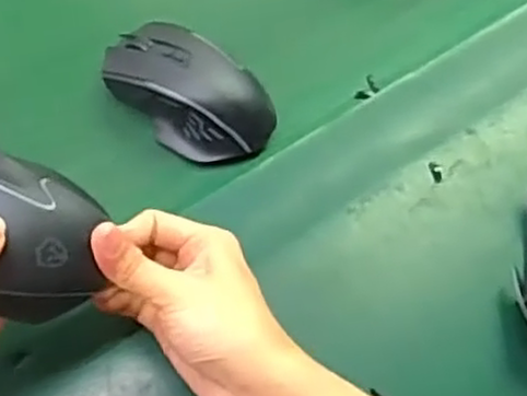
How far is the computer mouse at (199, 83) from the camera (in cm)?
50.3
